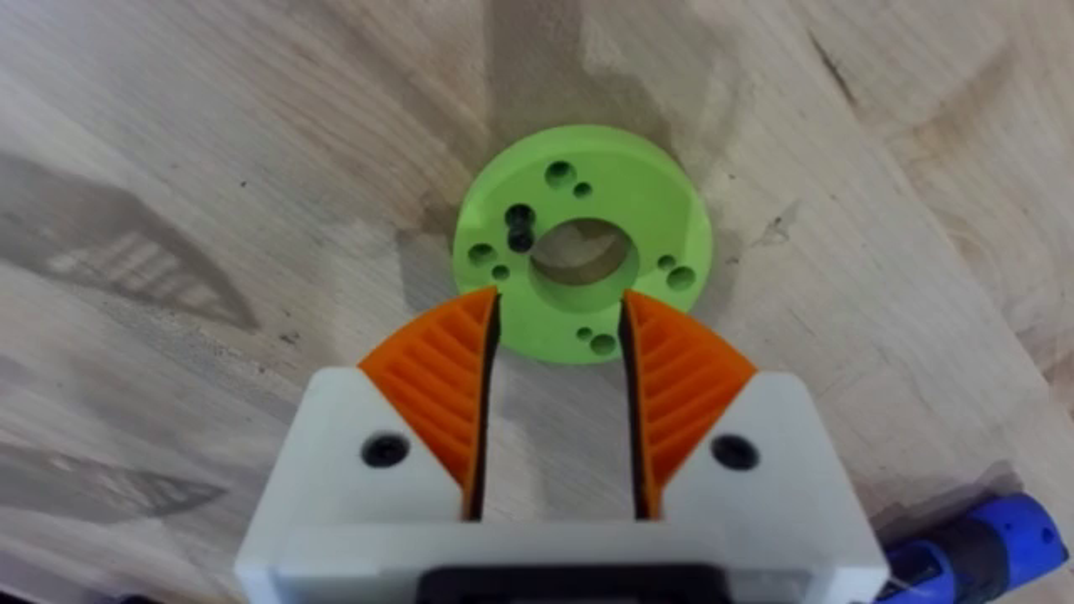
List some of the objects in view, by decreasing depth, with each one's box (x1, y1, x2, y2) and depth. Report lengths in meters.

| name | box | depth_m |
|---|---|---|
| blue screwdriver | [876, 493, 1069, 604] | 0.301 |
| black screw | [505, 203, 535, 230] | 0.199 |
| black screw | [507, 226, 535, 253] | 0.197 |
| green plastic ring | [453, 126, 713, 364] | 0.192 |
| black screw | [361, 433, 409, 468] | 0.097 |
| black screw | [710, 435, 760, 471] | 0.097 |

